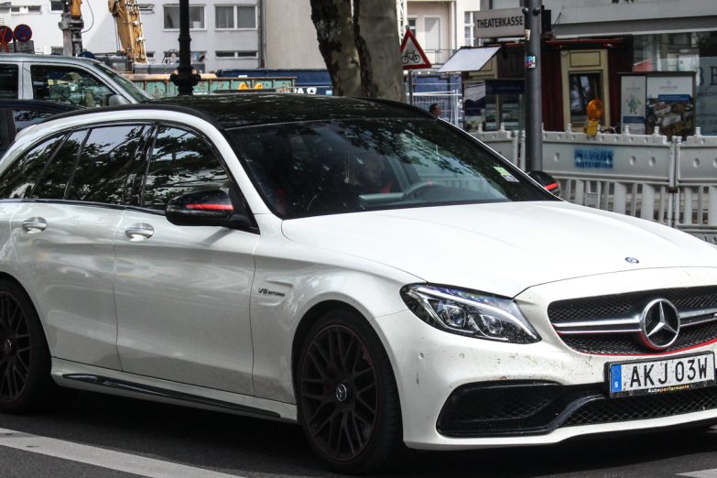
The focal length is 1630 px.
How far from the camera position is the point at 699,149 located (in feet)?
43.0

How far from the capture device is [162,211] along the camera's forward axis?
7609 mm

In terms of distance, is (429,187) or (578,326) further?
(429,187)

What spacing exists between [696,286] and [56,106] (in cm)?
1022

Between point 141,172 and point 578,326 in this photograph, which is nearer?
point 578,326

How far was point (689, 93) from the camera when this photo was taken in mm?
23555

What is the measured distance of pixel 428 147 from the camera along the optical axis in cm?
774

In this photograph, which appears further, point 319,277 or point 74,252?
point 74,252

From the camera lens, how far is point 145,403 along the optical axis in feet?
29.4

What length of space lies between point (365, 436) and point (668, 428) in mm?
1226

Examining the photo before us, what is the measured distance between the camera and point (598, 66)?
87.4 feet

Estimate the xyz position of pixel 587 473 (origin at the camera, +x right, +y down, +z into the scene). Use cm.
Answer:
(93, 95, 655)

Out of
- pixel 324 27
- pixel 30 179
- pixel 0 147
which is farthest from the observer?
pixel 324 27

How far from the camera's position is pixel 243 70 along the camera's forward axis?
70.8 m

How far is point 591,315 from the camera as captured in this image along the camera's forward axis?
6257 millimetres

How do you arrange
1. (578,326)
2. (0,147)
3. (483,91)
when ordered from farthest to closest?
(483,91)
(0,147)
(578,326)

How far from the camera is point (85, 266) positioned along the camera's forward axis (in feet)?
26.0

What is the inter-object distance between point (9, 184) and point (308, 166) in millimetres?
2320

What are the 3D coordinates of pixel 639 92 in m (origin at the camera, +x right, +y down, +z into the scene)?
(4.08, -2.12, 23.69)

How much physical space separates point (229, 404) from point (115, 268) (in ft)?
3.33

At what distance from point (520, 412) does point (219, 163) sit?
6.44ft

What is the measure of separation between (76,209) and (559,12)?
24.4 m

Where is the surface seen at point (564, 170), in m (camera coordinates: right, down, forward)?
(1.86, -0.62, 14.71)
